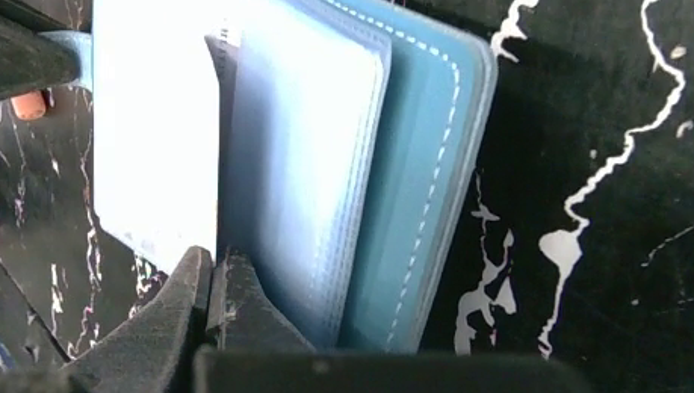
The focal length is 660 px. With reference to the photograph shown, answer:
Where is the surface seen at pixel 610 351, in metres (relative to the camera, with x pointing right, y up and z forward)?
(0.043, -0.026, 0.117)

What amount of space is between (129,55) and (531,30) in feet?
0.386

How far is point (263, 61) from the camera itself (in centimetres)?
13.9

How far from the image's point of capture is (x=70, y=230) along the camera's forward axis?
0.887 feet

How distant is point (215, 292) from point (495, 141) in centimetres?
5.7

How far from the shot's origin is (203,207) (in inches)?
6.07

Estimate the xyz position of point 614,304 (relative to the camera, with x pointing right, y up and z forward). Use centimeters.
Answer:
(4.3, -1.8, 11.5)

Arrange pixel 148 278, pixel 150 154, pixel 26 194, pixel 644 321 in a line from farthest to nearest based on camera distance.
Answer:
pixel 26 194
pixel 148 278
pixel 150 154
pixel 644 321

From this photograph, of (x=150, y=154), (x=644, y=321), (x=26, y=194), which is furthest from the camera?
(x=26, y=194)

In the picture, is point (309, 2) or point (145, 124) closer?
point (309, 2)

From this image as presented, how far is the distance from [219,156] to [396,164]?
0.052 metres

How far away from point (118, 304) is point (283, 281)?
0.449 feet

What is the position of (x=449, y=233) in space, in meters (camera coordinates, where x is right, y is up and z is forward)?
(0.018, -0.006, 0.120)

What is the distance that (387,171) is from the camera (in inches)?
4.82

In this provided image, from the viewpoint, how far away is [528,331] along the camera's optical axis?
0.127 meters

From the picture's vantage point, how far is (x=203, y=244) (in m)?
0.154

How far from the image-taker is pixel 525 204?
12.2 centimetres

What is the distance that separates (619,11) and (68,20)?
19.6 centimetres

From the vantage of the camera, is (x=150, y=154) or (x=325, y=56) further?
(x=150, y=154)

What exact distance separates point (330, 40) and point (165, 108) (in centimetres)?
6.8

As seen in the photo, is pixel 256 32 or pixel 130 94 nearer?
pixel 256 32

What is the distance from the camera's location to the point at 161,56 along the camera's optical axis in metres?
0.172

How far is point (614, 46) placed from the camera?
0.106 m
